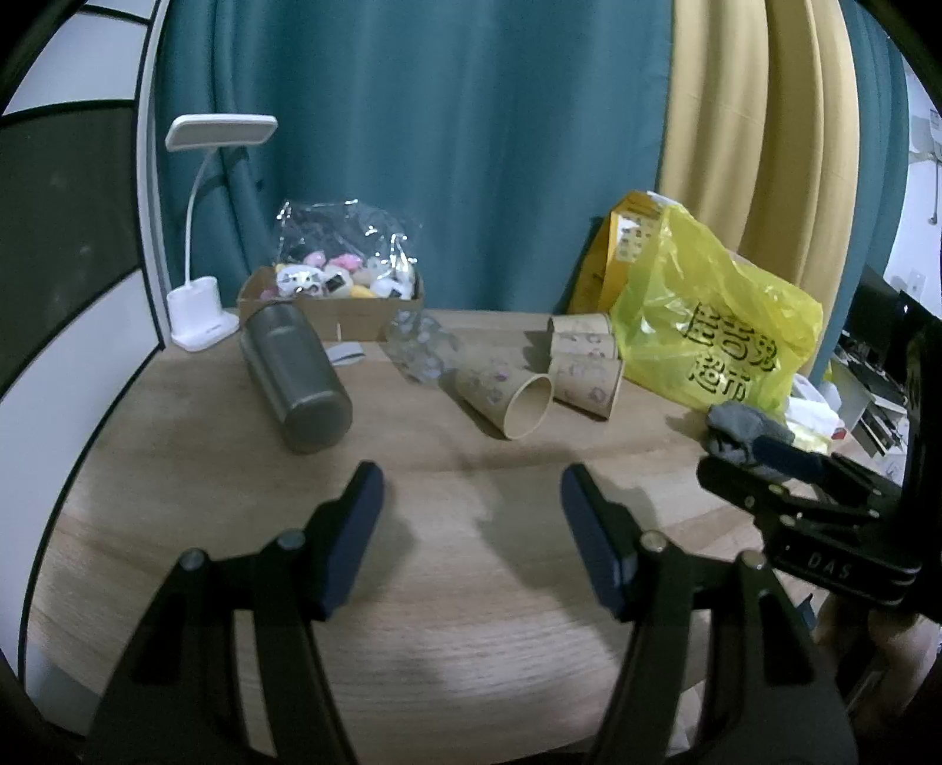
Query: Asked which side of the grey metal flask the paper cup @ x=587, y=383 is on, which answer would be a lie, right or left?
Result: left
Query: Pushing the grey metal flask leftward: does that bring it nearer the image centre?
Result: no
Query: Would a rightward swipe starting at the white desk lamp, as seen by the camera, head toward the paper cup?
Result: yes
